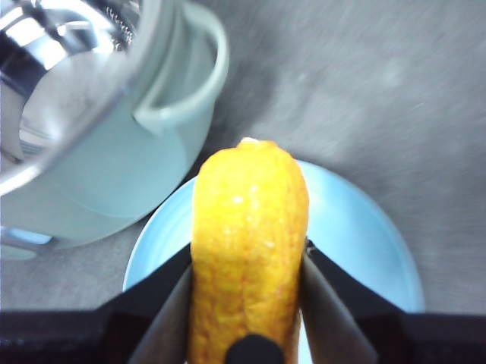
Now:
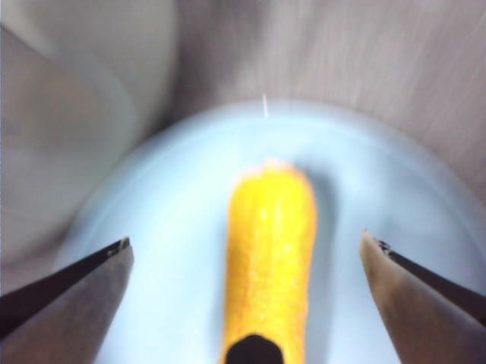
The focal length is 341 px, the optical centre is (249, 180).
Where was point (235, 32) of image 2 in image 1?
[252, 87]
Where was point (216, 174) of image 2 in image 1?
hidden
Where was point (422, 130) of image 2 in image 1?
[375, 174]
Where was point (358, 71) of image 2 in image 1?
[336, 127]
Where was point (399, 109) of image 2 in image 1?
[361, 157]
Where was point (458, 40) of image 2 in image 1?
[406, 112]
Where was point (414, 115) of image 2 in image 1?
[371, 163]
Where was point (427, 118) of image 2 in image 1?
[378, 166]
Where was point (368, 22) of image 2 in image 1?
[347, 92]
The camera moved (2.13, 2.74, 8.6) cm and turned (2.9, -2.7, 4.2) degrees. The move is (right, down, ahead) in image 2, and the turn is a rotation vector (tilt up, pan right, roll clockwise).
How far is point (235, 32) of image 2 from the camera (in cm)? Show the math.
Same point in image 1: (252, 87)
Lens distortion: small
Corrected for the turn = (252, 87) rotated by (-2.9, 2.7, -4.2) degrees = (262, 105)
Parallax in y = 105 − 32 = 73 px
Pixels from centre = 105 − 180 = -75 px
Depth = (focal length × move down − pixels from centre × move ahead) ÷ parallax = (341 × 2.74 − (-75) × 8.6) ÷ 73 = (934.34 − (-645)) ÷ 73 = 1579.34 ÷ 73 = 21.6 cm
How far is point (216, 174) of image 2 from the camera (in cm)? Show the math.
Same point in image 1: hidden, so can't triangulate
Depth by eye ≈ 18.5 cm
